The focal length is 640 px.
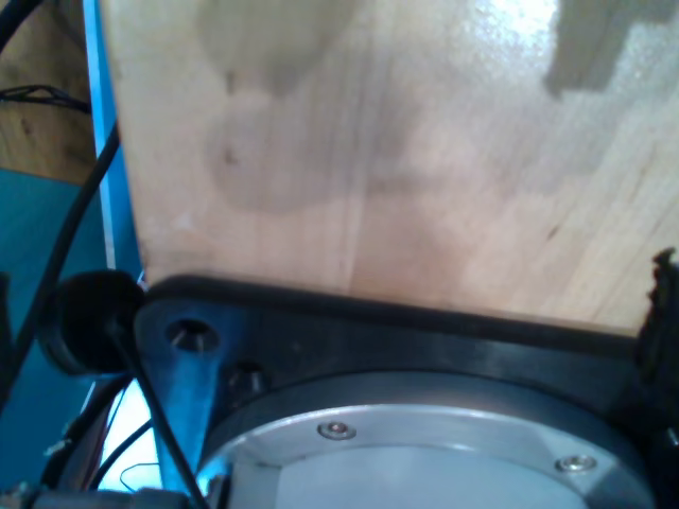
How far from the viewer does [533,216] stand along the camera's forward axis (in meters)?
0.117

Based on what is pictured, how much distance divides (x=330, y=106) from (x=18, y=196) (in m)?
0.958

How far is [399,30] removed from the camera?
0.095 m

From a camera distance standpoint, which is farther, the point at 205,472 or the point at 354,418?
the point at 205,472

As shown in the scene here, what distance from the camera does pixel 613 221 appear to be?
4.57 inches

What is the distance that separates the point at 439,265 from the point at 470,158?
0.026 meters

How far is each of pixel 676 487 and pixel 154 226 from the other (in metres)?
0.143

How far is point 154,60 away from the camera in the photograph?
0.102 meters

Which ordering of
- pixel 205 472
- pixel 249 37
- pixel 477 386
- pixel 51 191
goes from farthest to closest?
pixel 51 191 → pixel 205 472 → pixel 477 386 → pixel 249 37

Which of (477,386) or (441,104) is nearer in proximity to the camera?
(441,104)

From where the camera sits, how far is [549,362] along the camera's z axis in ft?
0.457

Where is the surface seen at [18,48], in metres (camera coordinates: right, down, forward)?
(-0.409, -0.271, 0.837)

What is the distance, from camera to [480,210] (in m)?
0.117

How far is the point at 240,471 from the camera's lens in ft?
0.503

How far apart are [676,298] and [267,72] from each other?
0.085 metres

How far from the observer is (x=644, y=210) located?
0.114 m

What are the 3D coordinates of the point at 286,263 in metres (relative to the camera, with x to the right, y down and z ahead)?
(-0.010, 0.001, 0.131)

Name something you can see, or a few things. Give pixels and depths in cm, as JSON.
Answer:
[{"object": "bare wooden table", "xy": [403, 147], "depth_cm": 10.9}]
